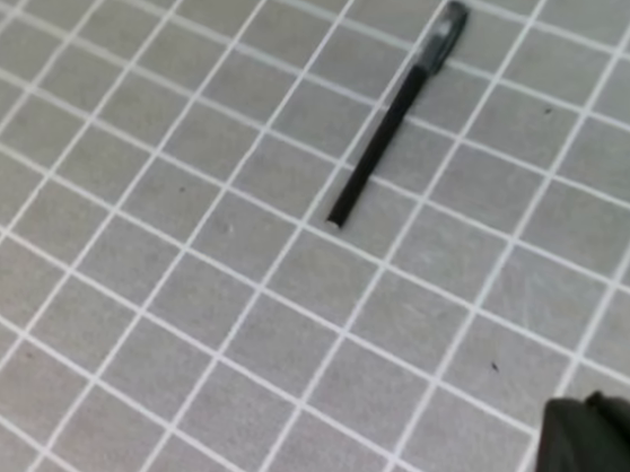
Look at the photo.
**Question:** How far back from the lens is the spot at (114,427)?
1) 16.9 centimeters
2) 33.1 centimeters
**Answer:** 2)

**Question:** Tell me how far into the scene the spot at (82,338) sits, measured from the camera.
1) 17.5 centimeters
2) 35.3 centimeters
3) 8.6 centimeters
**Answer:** 2)

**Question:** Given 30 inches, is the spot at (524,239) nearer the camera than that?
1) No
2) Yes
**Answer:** 2)

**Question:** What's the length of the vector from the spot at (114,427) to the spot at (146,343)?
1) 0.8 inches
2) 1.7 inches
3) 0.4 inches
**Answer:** 2)

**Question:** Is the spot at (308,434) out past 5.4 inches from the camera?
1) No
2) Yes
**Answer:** 2)

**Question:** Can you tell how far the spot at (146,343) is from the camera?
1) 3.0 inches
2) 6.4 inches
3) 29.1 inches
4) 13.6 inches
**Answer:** 4)

